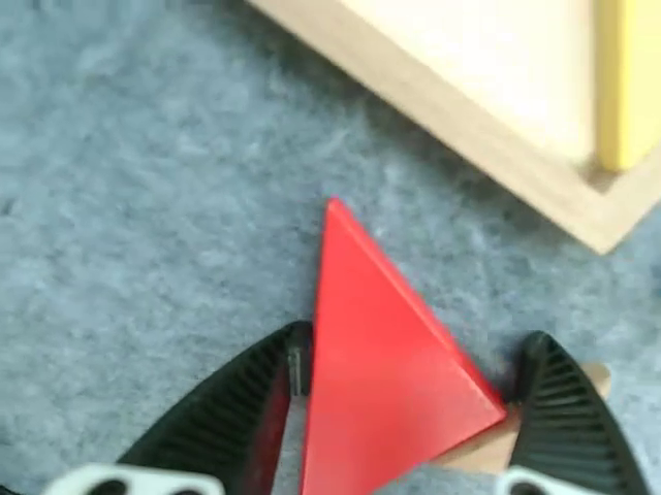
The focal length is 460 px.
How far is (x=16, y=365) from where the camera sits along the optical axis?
0.410 feet

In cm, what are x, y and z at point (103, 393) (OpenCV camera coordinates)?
(-6.5, 3.9, 12.7)

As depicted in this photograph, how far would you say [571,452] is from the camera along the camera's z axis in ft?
0.263

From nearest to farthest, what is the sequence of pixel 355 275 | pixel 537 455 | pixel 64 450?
pixel 537 455 → pixel 355 275 → pixel 64 450

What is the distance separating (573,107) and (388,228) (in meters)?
0.045

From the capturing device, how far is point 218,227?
10.9cm

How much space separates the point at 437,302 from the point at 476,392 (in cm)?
2.2

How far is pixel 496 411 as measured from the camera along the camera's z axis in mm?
109

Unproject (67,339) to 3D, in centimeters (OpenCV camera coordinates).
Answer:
(-7.1, 2.4, 12.1)

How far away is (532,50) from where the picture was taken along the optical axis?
9.2 cm

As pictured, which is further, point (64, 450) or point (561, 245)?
point (64, 450)

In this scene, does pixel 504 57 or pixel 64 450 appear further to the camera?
pixel 64 450

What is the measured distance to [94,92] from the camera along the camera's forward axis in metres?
0.099

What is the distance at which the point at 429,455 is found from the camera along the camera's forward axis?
0.114 metres

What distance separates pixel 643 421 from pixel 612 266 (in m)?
0.047

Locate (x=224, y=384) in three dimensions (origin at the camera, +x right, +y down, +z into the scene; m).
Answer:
(-0.024, 0.028, 0.095)

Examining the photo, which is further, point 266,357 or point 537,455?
point 266,357

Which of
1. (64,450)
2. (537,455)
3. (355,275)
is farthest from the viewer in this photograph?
(64,450)

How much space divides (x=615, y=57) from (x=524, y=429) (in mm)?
71

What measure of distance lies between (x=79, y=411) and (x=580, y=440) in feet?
0.409

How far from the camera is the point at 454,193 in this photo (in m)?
0.104

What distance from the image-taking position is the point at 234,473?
7.7cm

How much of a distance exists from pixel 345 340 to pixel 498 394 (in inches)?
1.72
